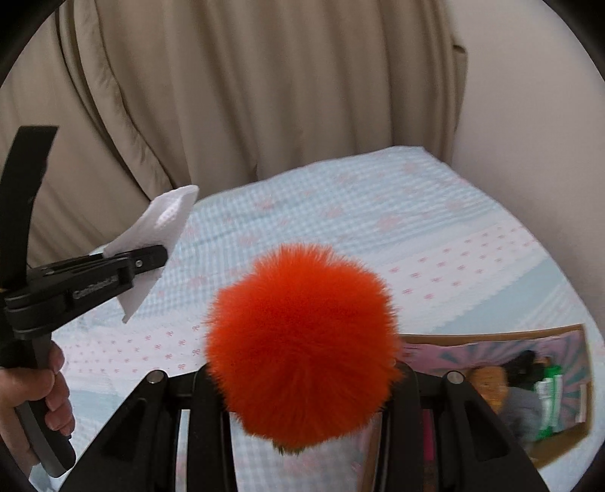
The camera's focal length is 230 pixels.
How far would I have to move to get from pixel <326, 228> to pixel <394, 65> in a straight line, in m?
0.632

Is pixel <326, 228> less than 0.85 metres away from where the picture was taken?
yep

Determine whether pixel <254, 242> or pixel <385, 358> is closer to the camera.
pixel <385, 358>

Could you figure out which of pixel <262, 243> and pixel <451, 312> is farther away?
pixel <262, 243>

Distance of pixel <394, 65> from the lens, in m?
0.531

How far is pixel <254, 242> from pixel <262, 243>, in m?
0.021

